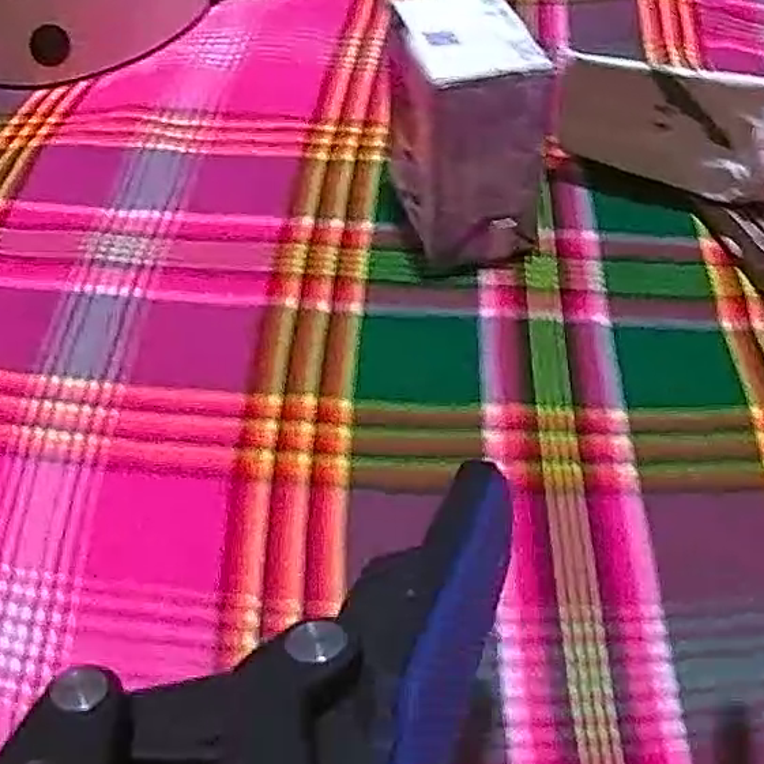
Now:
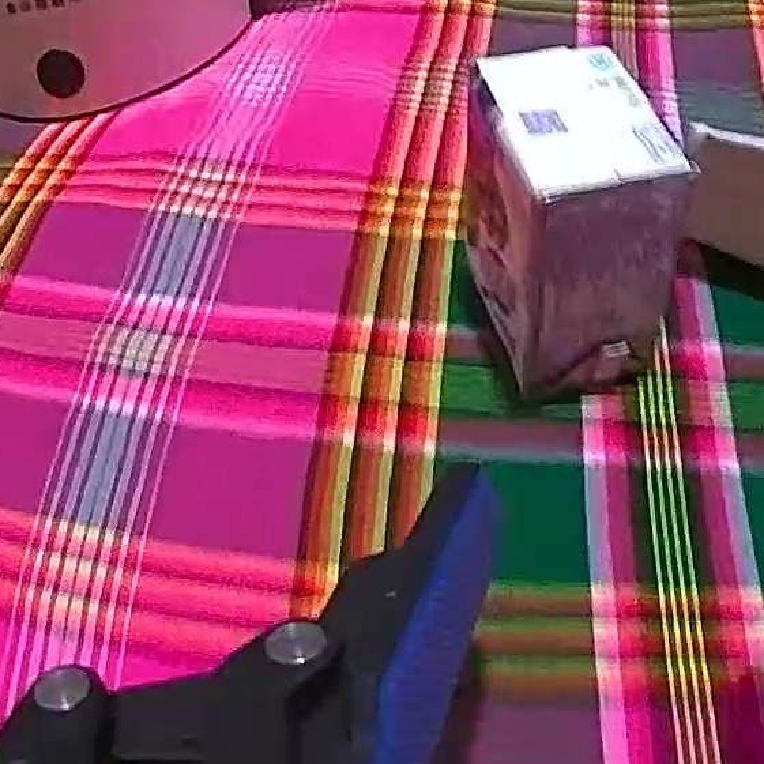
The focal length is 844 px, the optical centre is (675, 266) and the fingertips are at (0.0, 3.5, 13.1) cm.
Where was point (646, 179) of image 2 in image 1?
[517, 72]
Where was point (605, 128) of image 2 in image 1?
[490, 42]
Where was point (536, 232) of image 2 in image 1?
[435, 115]
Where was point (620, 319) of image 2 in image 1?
[506, 196]
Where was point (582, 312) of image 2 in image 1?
[473, 186]
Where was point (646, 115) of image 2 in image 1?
[523, 34]
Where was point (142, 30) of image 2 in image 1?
[119, 9]
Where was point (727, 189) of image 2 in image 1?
[598, 109]
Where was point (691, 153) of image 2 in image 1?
[565, 75]
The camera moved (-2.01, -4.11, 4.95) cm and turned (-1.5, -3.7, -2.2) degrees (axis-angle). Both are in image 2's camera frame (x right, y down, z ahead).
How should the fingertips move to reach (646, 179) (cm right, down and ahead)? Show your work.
Match in image 1: (517, 72)
Lens distortion: small
Without the rotation = (517, 72) rotated by (1.5, 3.7, 2.2) degrees = (580, 46)
Parallax in y = 46 − 179 = -133 px
Pixels from centre = 46 − 266 = -220 px
Depth = (focal length × move down − pixels from centre × move ahead) / parallax = (844 × (-4.11) − (-220) × 4.95) / (-133) = (-3468.84 − (-1089)) / (-133) = -2379.84 / (-133) = 17.9 cm
Right of the camera = (x − centre x) × depth / focal length = (646 − 675) × 17.9 / 844 = -0.6 cm
Down from the camera = (y − centre y) × depth / focal length = (179 − 266) × 17.9 / 844 = -1.8 cm
From the fingertips = (right, down, depth) − fingertips = (-0.6, -1.8, 17.9) − (0.0, 3.5, 13.1) = (-0.6, -5.3, 4.8) cm
Between the fingers? no
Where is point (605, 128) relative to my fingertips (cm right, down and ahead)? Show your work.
Match in image 1: (490, 42)
Lens distortion: too large to triangulate
Depth ≈ 17.9 cm
Right of the camera = (x − centre x) × depth / focal length = (605 − 675) × 17.9 / 844 = -1.5 cm
Down from the camera = (y − centre y) × depth / focal length = (128 − 266) × 17.9 / 844 = -2.9 cm
From the fingertips = (right, down, depth) − fingertips = (-1.5, -2.9, 17.9) − (0.0, 3.5, 13.1) = (-1.5, -6.4, 4.8) cm
Between the fingers? no
